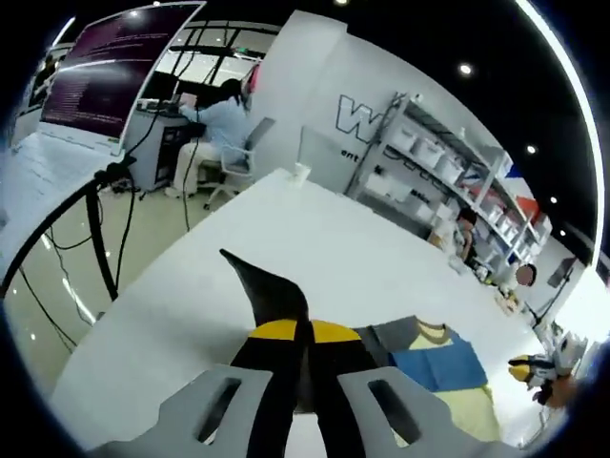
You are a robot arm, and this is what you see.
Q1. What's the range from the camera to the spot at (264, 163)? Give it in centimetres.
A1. 237.3 centimetres

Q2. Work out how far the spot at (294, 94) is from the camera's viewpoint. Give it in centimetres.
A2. 199.4 centimetres

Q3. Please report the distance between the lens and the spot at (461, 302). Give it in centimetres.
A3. 54.9 centimetres

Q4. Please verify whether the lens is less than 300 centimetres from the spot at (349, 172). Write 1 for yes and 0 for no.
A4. 1

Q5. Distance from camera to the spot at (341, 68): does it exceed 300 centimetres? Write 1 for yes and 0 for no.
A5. 0

